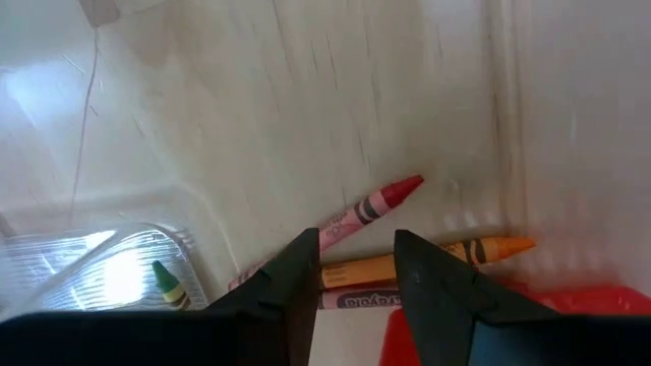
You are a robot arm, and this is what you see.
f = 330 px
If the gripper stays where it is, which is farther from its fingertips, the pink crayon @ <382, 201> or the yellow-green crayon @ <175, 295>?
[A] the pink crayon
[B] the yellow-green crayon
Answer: B
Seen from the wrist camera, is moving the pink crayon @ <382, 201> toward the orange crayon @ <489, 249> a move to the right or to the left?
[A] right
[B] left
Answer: A
